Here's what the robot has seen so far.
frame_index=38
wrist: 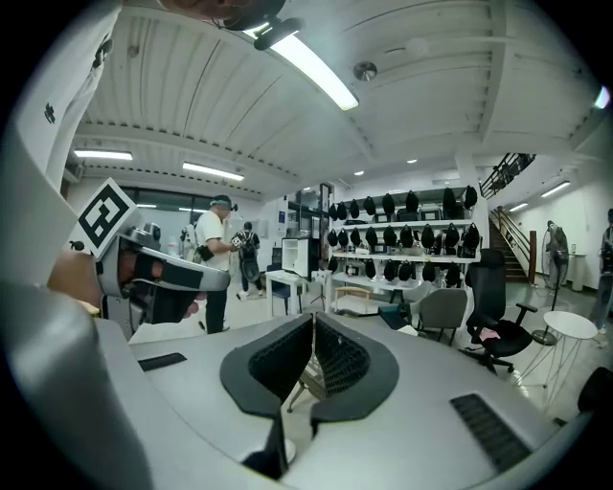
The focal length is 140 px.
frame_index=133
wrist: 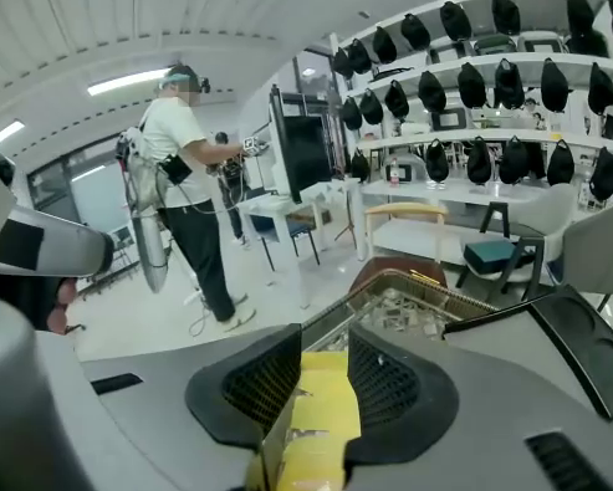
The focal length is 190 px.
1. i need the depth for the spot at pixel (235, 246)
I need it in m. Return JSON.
{"result_m": 2.75}
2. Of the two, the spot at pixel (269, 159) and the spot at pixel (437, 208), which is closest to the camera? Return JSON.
{"result": "spot at pixel (437, 208)"}
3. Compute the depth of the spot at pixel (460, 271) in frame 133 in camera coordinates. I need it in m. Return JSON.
{"result_m": 1.15}
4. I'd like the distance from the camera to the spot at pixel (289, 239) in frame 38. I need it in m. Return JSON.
{"result_m": 1.94}
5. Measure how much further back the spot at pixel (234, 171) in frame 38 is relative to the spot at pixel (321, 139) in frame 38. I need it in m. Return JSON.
{"result_m": 1.00}
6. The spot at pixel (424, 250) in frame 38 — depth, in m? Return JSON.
{"result_m": 1.61}
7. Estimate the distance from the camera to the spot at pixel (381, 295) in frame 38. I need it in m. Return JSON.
{"result_m": 2.29}
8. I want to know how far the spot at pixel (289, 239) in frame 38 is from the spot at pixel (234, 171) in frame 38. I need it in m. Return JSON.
{"result_m": 2.63}
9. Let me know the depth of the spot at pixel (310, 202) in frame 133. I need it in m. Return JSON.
{"result_m": 1.12}
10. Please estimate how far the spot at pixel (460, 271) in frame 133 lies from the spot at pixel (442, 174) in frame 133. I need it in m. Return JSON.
{"result_m": 0.76}
